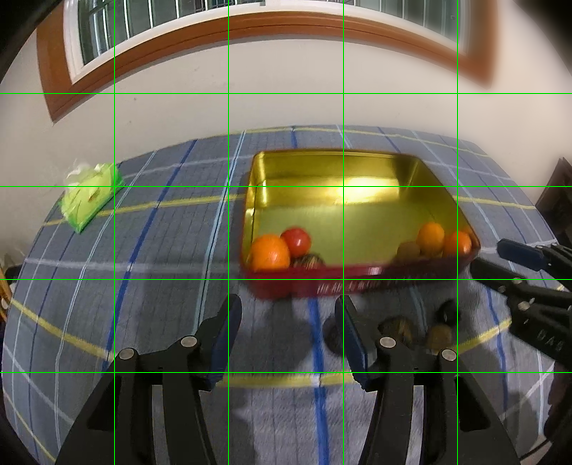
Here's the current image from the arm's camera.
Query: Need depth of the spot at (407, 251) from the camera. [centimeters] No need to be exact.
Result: 20 cm
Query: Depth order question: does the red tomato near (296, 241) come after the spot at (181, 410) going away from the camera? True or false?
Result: true
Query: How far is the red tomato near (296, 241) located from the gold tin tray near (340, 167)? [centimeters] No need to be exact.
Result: 15 cm
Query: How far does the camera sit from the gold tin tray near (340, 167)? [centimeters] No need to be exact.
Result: 28 cm
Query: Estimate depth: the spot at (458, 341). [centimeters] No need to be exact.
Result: 15 cm
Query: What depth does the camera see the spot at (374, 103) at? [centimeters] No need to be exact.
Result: 50 cm
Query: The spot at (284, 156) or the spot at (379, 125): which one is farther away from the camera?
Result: the spot at (379, 125)
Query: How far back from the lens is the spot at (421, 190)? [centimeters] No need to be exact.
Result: 27 cm
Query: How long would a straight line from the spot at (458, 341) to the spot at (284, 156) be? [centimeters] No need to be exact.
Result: 29 cm
